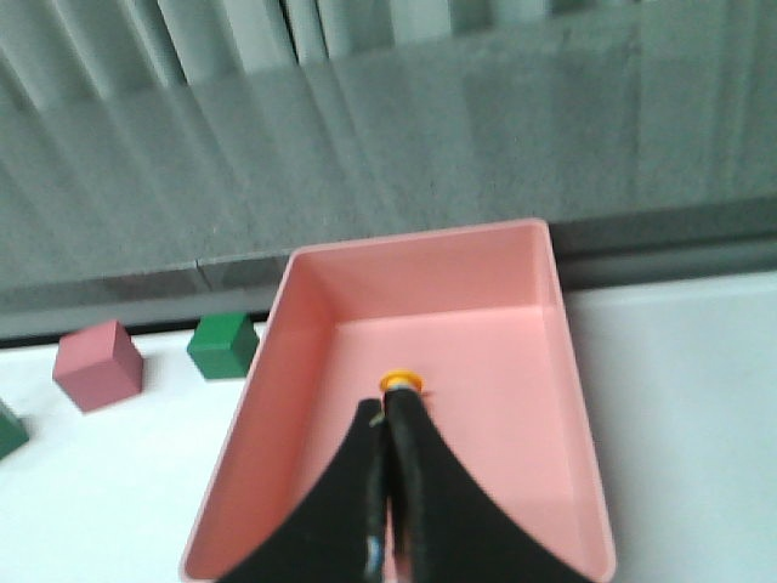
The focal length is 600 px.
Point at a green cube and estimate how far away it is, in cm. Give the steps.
Location: (222, 346)
Edges: (222, 313), (222, 378)
Apparent size = 378 − 313 = 65 px
Actual size ≈ 6.4 cm
Depth = focal length × actual size / apparent size = 600 × 6.4 / 65 = 59.1 cm
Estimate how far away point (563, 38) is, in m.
0.91
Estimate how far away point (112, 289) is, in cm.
63.5
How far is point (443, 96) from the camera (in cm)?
82.1
